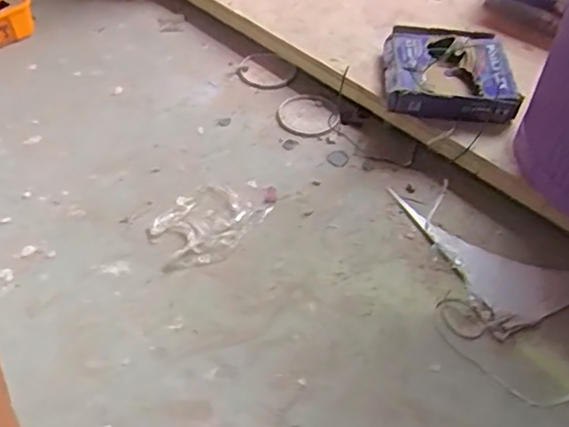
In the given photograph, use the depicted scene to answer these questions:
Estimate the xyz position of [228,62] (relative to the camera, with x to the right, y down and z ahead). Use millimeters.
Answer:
(-148, -398, 1543)

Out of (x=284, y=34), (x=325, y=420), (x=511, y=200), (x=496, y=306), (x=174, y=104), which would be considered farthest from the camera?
(x=284, y=34)

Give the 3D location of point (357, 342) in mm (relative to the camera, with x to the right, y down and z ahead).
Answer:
(127, 224, 1018)

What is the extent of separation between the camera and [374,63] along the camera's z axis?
1459 millimetres

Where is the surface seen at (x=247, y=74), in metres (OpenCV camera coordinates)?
(-0.094, -0.356, 1.506)

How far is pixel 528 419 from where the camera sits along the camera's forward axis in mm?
946

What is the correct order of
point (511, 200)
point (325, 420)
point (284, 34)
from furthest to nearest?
point (284, 34) → point (511, 200) → point (325, 420)

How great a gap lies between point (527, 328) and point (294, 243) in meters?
0.45

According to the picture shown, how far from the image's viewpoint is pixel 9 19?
1535mm

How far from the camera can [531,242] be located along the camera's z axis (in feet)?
3.90

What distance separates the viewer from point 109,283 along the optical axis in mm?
1092

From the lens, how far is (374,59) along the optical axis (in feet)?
4.74

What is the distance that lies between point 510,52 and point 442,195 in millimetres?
412

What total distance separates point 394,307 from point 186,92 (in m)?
0.79

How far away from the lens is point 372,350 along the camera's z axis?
100.7 cm

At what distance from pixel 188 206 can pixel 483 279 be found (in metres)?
0.60

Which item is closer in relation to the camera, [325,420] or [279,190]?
[325,420]

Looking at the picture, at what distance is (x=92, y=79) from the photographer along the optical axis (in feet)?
5.13

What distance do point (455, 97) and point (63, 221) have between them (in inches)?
33.94

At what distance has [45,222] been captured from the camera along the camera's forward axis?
1.18 m

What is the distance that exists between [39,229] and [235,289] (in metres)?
0.41

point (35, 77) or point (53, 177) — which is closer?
point (53, 177)

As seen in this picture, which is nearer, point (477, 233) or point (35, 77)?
point (477, 233)
